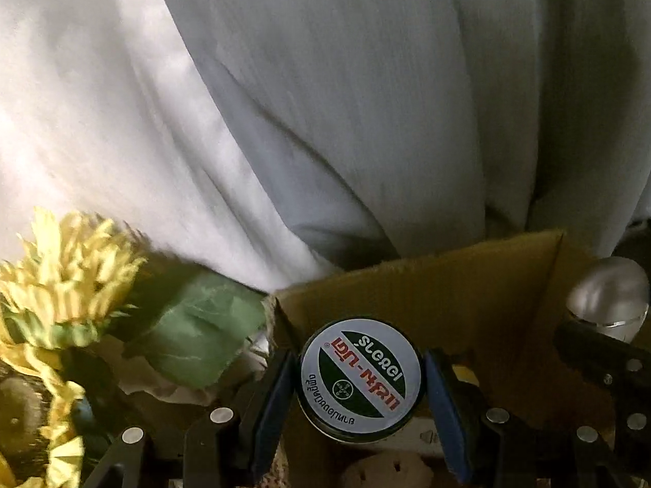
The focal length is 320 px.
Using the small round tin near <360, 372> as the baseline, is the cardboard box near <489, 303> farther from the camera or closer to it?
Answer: farther
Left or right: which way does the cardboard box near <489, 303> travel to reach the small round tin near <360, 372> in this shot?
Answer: left
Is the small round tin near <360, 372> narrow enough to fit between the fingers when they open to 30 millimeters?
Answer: No
